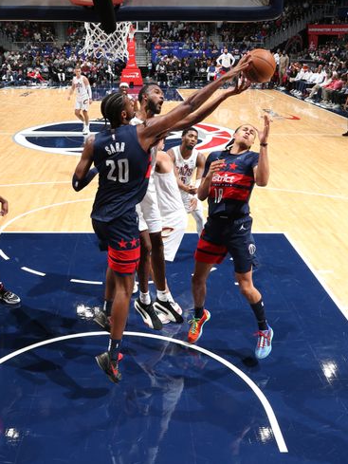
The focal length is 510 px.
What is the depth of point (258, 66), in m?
3.531
